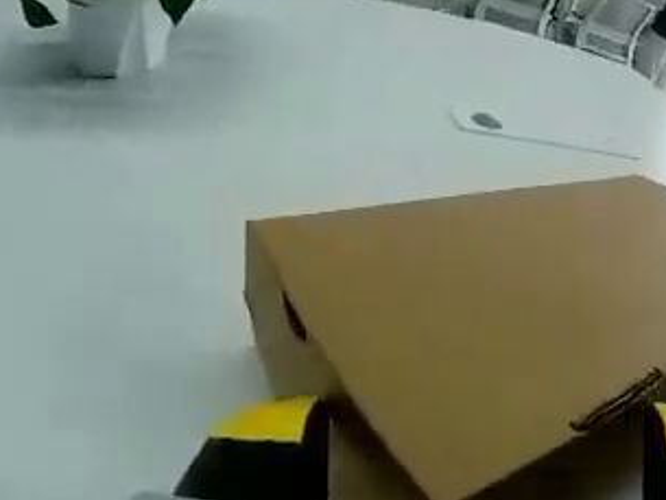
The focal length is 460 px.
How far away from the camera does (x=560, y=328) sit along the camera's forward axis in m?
0.122

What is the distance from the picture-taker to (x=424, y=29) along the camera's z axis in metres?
0.810

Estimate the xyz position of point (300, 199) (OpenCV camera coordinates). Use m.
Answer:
(-0.027, -0.039, 0.373)

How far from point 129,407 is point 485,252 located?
20.4cm

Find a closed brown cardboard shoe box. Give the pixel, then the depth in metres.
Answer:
(512,328), 0.124 metres

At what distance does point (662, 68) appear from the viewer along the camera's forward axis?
2.581 m

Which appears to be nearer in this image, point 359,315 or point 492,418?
point 492,418

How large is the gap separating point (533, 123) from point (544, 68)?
0.303 metres

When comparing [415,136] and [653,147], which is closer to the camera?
[415,136]

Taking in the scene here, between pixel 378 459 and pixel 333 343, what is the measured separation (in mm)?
35

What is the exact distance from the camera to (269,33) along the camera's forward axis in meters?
0.652

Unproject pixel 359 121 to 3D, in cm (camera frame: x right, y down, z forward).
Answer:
(2.5, -13.8, 48.6)

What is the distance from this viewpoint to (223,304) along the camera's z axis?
0.288 m

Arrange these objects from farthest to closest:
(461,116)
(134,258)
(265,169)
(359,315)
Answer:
(461,116)
(265,169)
(134,258)
(359,315)

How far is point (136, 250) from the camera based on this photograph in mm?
309

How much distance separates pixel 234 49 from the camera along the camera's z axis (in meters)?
0.588

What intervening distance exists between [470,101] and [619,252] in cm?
46.2

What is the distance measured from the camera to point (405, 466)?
85 mm

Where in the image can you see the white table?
(31, 260)
